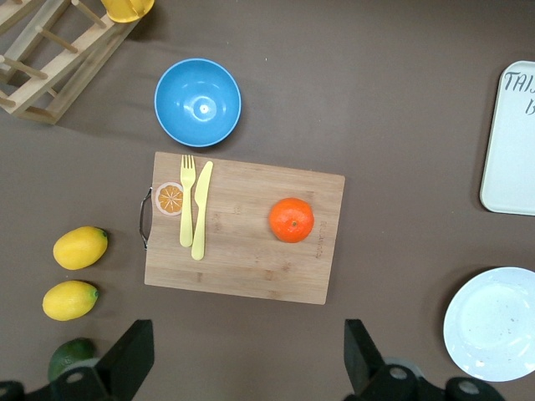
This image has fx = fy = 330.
| the orange at (x=290, y=215) span across | 72 millimeters |
| the blue bowl at (x=197, y=98) width estimate | 135 millimeters |
| the cutting board at (x=246, y=262) to the plate at (x=489, y=321) straight line | 480 millimeters |
